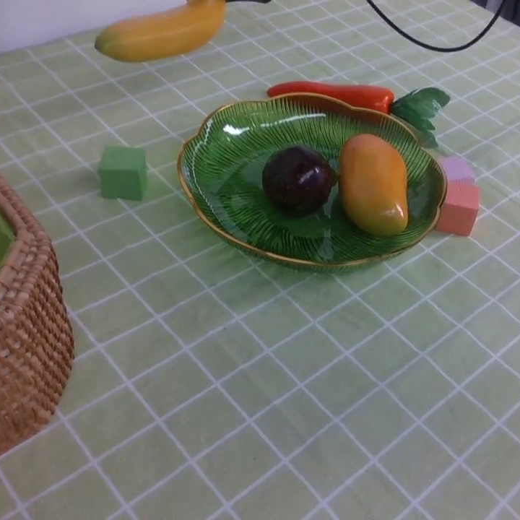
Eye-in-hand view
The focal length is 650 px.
If the image were spun half a turn in its own plane, would the green block at (123, 165) lie to the left or right of the fruit at (373, 168)? Answer: right
If the carrot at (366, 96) were shoved to the right across the picture, would it head toward the edge or the middle? Answer: the edge
Of the two ends of the x-interval covering the carrot and the green block at (123, 165), which, left or right, is set by the carrot? Answer: right
Which side of the frame should the arm head for if it wants to touch the fruit at (373, 168): left or right? Answer: right
